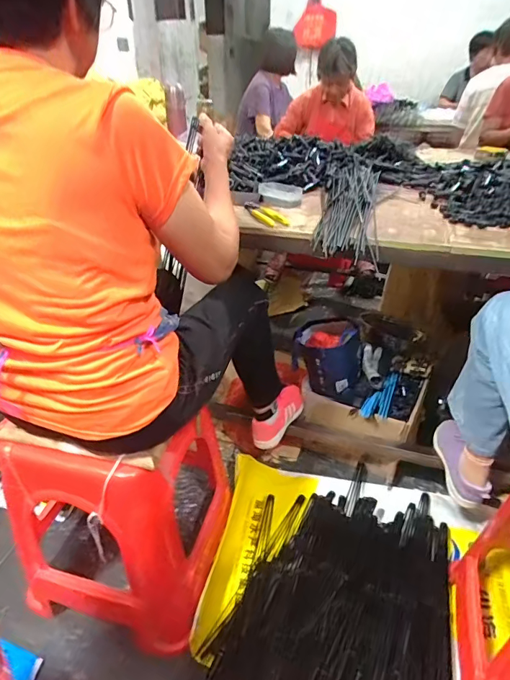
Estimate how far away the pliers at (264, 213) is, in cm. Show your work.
Opposite edges: (244, 204), (288, 226)
Real size parallel to the image plane ≈ 11.5 cm
Size in pixels = √((288 − 244)² + (226 − 204)²) = 49 px
Focal length ≈ 420 px
Depth = focal length × real size / size in pixels = 420 × 11.5 / 49 = 98.6 cm
